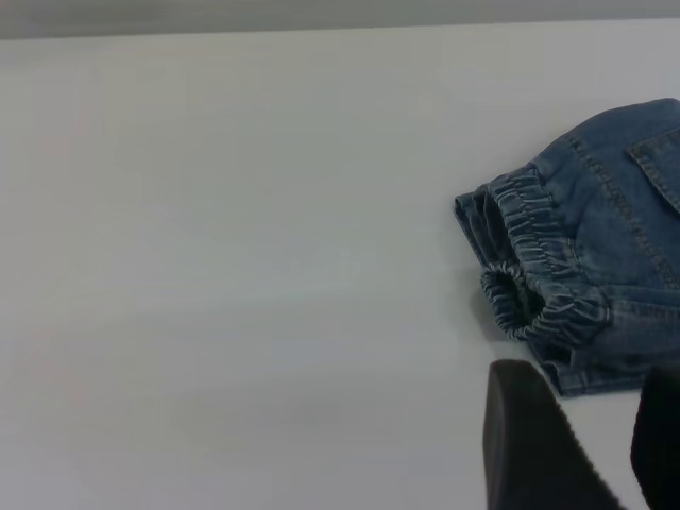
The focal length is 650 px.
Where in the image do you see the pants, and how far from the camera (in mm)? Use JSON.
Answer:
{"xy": [622, 202], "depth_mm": 475}

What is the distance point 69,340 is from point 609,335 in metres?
0.369

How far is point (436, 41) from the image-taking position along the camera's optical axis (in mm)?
691

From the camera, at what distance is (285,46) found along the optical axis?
683 mm

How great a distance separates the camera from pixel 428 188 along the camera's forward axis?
566 mm

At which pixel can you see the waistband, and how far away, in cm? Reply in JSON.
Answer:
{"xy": [531, 266], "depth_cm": 43.6}

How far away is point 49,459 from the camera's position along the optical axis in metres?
0.421

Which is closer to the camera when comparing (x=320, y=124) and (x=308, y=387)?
(x=308, y=387)

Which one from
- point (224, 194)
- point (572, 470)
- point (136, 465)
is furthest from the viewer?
point (224, 194)

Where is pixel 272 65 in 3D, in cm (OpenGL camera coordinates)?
(-7.6, 20.0, -66.3)

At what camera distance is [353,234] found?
53.6 centimetres

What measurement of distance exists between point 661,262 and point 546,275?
8.6 cm

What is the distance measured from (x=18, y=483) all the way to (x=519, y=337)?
33.4cm

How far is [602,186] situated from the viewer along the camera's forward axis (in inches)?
18.95

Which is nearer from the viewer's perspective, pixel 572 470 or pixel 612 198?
pixel 572 470

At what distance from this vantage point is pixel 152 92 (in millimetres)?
633

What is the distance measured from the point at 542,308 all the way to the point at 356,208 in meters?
0.190

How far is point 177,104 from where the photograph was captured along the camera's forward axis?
624 mm

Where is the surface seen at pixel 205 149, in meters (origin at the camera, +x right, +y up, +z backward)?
(-0.128, 0.103, -0.590)
